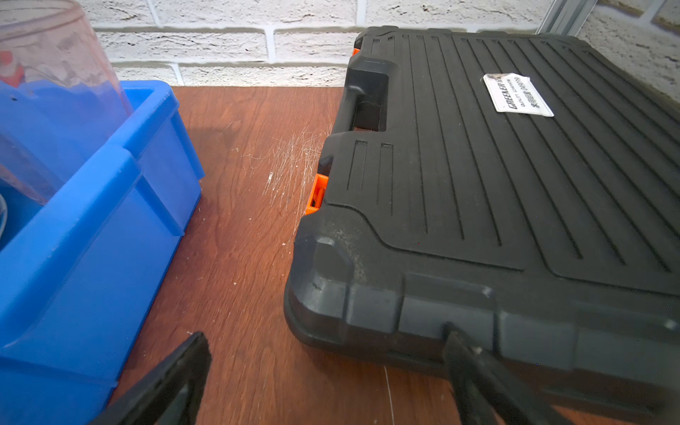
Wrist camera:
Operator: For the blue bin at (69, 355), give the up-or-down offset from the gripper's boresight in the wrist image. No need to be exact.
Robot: down 0.02 m
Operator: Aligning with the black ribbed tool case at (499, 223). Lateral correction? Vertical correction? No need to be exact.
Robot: right 0.09 m and up 0.03 m
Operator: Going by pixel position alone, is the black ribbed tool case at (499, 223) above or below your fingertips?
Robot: above
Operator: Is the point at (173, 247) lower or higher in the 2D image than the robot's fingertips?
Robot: higher
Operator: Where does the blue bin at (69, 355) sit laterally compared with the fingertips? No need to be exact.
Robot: left 0.12 m
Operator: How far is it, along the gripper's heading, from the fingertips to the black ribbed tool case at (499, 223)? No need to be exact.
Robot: 0.04 m
